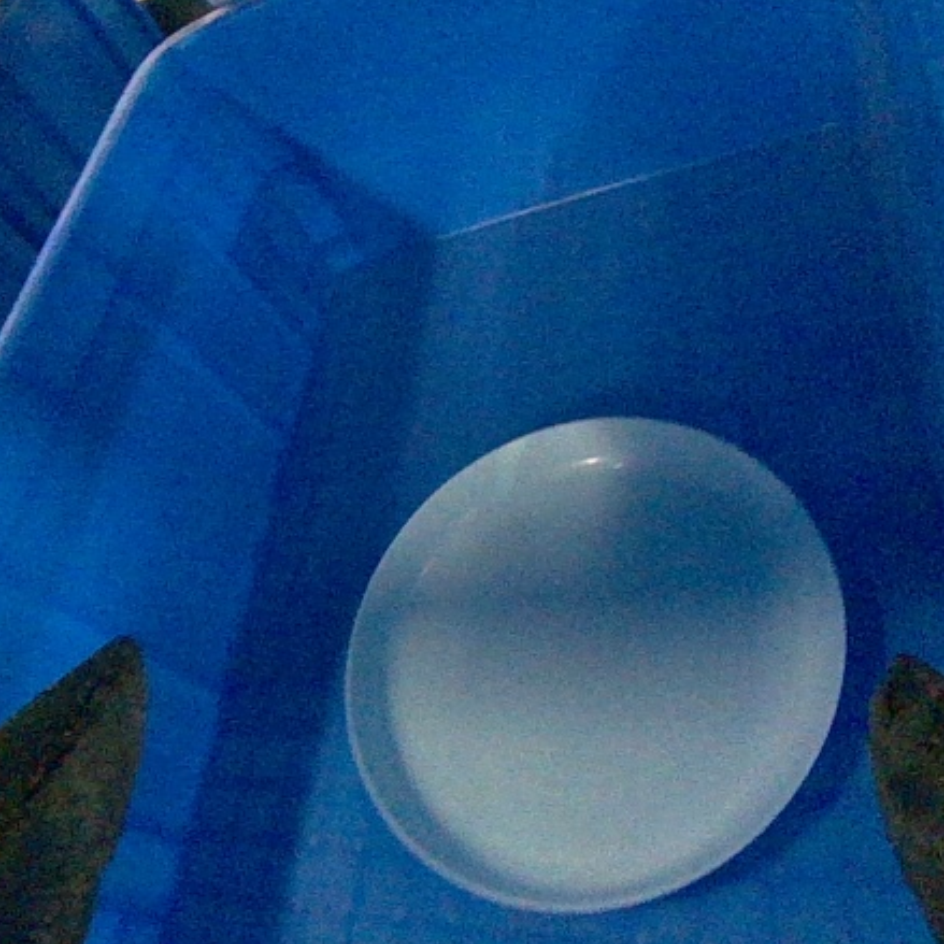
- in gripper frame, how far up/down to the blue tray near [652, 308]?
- down 2.6 in
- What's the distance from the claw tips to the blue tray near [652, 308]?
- ~13.4 in
